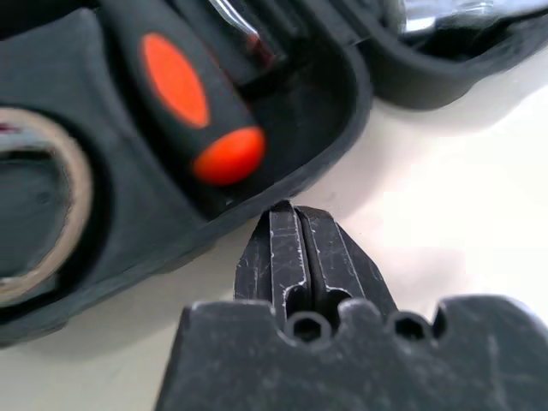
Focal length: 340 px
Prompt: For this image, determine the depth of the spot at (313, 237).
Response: About 7.9 cm.

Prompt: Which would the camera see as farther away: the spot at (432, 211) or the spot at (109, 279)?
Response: The spot at (432, 211).

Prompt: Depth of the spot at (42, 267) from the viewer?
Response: About 8.7 cm.

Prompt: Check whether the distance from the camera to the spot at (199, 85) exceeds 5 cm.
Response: Yes.

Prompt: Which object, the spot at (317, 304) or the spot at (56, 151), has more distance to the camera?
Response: The spot at (56, 151).

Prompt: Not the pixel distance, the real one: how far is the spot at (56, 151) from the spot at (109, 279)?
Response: About 4.3 cm.

